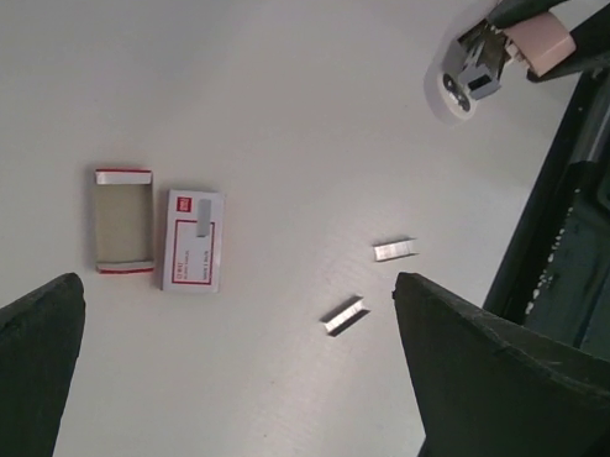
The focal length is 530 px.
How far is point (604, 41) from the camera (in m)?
0.192
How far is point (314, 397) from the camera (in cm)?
38.9
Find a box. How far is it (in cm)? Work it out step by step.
Pixel: (189, 268)
Opposite edges: (190, 291), (197, 191)
Apparent size = sqrt((197 - 190)**2 + (291 - 191)**2) = 100 px
Actual size ~ 6.7 cm
Depth = focal length * actual size / apparent size = 530 * 6.7 / 100 = 35.5 cm
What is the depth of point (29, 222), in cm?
34.1
